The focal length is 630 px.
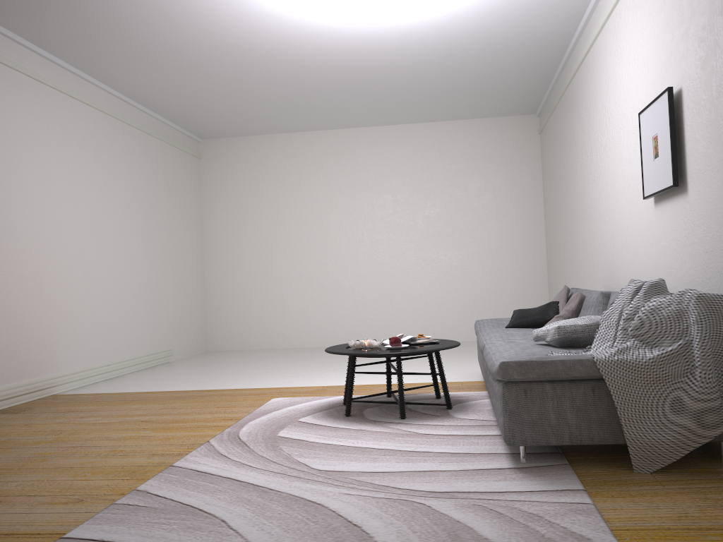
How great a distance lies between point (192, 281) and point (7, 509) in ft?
21.4

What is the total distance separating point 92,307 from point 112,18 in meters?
2.89

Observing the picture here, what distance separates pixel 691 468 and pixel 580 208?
4.06m

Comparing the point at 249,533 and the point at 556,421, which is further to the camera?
the point at 556,421

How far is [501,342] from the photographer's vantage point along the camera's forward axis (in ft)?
14.3

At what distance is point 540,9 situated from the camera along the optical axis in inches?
215

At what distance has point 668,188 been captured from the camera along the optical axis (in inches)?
144

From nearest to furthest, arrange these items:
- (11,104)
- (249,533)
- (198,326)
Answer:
(249,533), (11,104), (198,326)

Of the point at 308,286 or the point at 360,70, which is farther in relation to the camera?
the point at 308,286

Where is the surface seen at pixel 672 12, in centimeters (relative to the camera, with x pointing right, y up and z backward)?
(166, 151, -363)

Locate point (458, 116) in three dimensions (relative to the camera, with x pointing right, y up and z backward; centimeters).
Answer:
(103, 221, -892)

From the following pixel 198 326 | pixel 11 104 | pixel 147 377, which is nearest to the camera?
pixel 11 104

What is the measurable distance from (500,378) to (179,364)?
5948mm

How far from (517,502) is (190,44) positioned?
5.16 metres

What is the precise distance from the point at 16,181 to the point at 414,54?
3.90 meters

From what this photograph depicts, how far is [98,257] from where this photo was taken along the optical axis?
664 centimetres

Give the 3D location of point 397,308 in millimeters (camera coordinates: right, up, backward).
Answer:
(156, -532, -9147)

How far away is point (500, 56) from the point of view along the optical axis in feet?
21.6

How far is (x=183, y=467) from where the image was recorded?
3.10 m

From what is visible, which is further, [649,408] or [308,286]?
[308,286]

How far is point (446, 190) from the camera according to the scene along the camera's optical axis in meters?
9.10

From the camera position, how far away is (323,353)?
27.1 ft

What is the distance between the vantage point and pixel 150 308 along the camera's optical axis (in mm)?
7723
